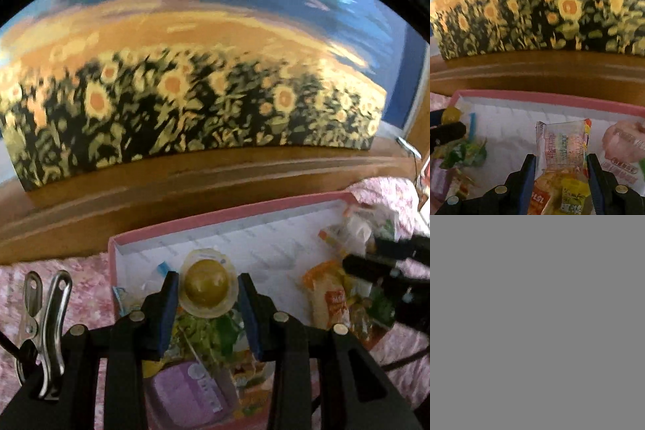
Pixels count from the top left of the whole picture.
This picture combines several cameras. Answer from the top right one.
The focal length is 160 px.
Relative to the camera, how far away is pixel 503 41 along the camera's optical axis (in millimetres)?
222

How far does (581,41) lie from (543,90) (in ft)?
0.249

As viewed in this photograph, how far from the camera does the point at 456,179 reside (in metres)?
0.173

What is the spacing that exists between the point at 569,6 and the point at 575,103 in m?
0.113

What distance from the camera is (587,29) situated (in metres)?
0.167

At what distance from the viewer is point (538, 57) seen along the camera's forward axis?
0.671 ft

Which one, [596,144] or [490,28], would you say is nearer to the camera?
[596,144]

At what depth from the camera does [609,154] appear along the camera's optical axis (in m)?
0.122

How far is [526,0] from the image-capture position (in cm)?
16.9

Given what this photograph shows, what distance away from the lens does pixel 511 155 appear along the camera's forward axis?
0.190 m

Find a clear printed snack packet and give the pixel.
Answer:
(563, 142)

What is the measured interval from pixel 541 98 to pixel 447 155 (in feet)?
0.444

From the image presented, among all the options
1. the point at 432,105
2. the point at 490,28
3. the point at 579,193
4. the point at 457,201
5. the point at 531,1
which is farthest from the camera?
the point at 432,105

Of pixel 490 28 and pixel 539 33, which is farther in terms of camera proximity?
pixel 490 28

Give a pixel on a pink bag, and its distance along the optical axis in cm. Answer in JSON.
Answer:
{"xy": [637, 153], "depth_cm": 10.0}

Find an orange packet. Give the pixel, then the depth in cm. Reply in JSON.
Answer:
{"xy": [541, 204], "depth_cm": 13.1}

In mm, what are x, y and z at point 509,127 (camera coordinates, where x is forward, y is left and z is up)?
(213, 37, -26)

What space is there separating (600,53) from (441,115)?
0.206 meters

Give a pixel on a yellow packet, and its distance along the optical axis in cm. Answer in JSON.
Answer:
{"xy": [574, 200], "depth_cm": 12.3}

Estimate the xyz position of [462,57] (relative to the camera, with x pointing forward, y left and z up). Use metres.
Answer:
(0.276, 0.144, 0.093)

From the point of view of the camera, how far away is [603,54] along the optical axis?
17.7 cm
